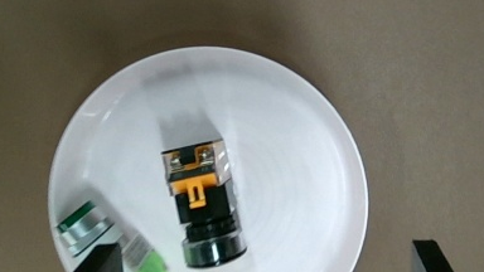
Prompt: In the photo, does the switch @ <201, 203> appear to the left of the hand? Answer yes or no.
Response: yes

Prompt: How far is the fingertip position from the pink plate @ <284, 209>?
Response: about 128 mm

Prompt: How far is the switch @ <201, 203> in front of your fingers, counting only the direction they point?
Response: about 90 mm

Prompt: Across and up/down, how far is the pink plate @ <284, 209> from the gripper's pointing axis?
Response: 3 mm right / 36 mm down

